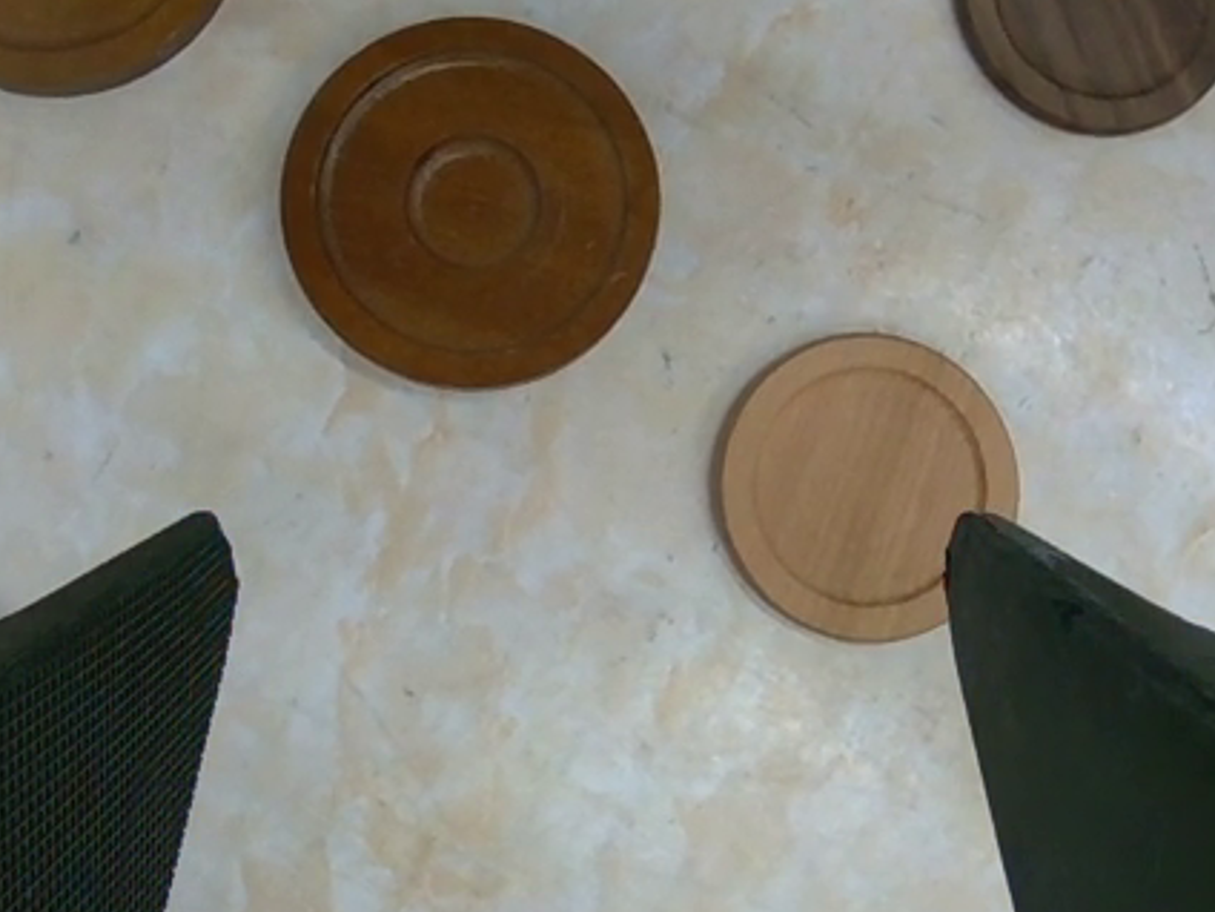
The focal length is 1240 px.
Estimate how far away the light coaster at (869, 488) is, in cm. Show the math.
True size: about 9.1 cm
Opposite edges: (777, 612), (941, 353)
Apparent size = sqrt((941 - 777)^2 + (612 - 353)^2) = 307 px
Distance from the camera = focal length * true size / apparent size = 1240 * 9.1 / 307 = 36.8 cm
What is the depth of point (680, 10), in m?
0.379
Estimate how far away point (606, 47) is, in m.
0.376
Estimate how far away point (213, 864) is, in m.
0.348
